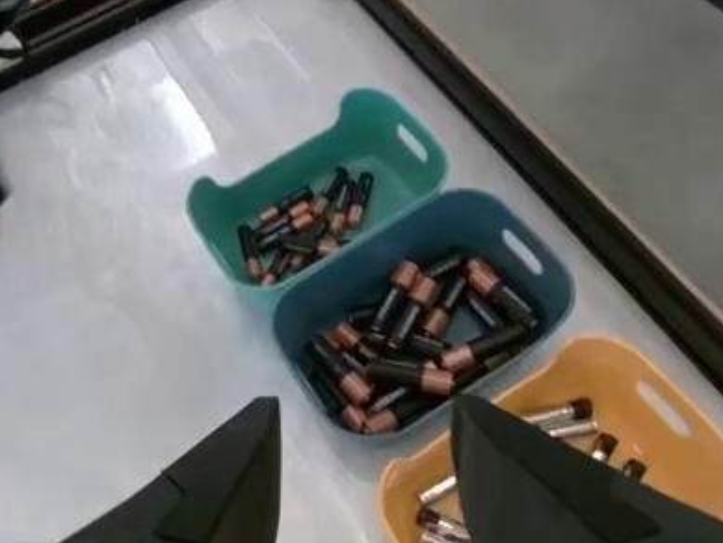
<question>Compute the lateral displacement of the blue bin at 433,313 from the center of the fingertips.
A. left 6.4 centimeters
B. right 6.4 centimeters</question>
<answer>B</answer>
<question>how far till the fingertips are even with the orange bin at 679,469
A. 51.5 centimeters
B. 16.0 centimeters
C. 28.7 centimeters</question>
<answer>B</answer>
<question>how much further forward from the fingertips to the teal bin at 303,190
A. 15.9 centimeters
B. 7.4 centimeters
C. 3.4 centimeters
D. 34.1 centimeters</question>
<answer>D</answer>
<question>Move the end effector until it points at the orange bin at 679,469 — how far in each direction, sideways and vertical?
A. right 17.4 centimeters, down 11.8 centimeters
B. right 17.4 centimeters, up 11.8 centimeters
C. left 17.4 centimeters, down 11.8 centimeters
D. left 17.4 centimeters, up 11.8 centimeters</question>
<answer>A</answer>
<question>how much left or right till im lined up with the teal bin at 303,190
(in cm)</question>
<answer>Left 1.7 centimeters.</answer>
